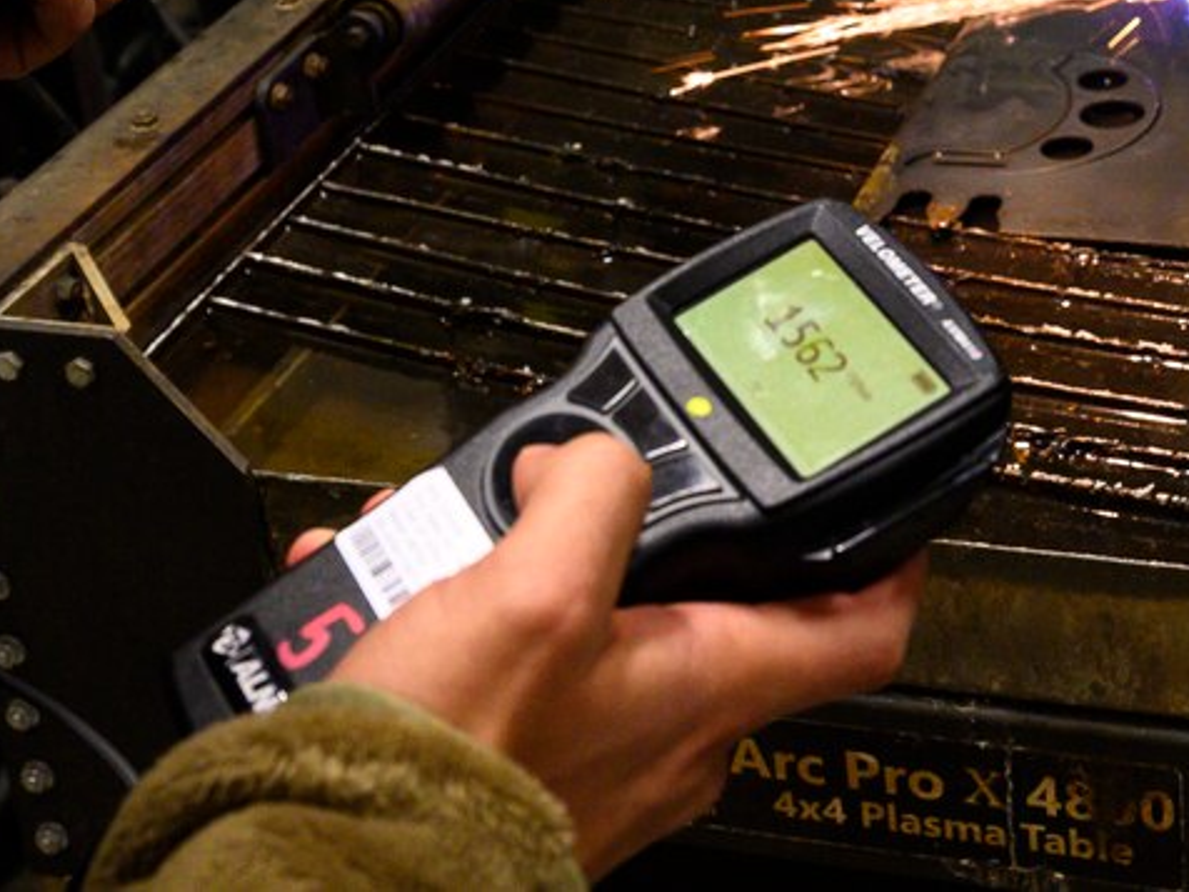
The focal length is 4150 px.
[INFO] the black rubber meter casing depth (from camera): 991 mm.
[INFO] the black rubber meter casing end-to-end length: 208 mm.
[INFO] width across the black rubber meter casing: 75 mm.
